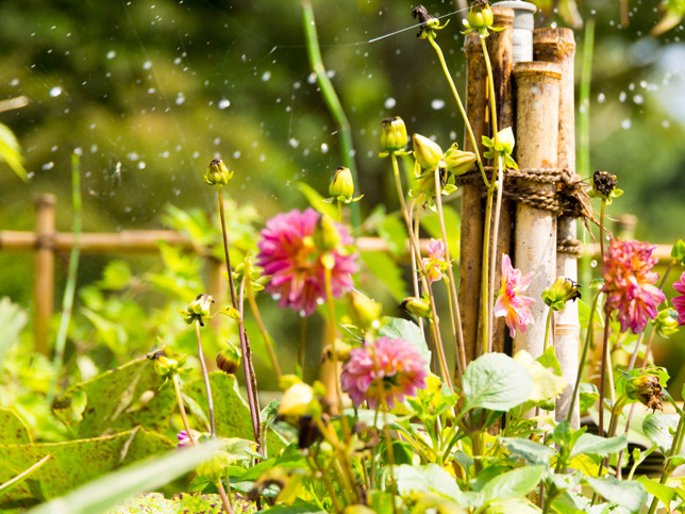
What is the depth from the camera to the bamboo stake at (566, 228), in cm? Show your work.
Edge pixels: (554, 27), (564, 419)
Real span across the line of sight ≈ 35.7 cm
Span in the image = sqrt((564 - 554)^2 + (419 - 27)^2) = 392 px
Focal length ≈ 4380 px
Distance from the camera = focal length * real span / span in the image = 4380 * 35.7 / 392 = 398.9 cm
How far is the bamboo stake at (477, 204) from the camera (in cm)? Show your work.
Edge pixels: (503, 7), (495, 349)
Real span across the line of sight ≈ 30.8 cm
Span in the image = sqrt((503 - 495)^2 + (349 - 7)^2) = 342 px
Distance from the camera = focal length * real span / span in the image = 4380 * 30.8 / 342 = 394.5 cm
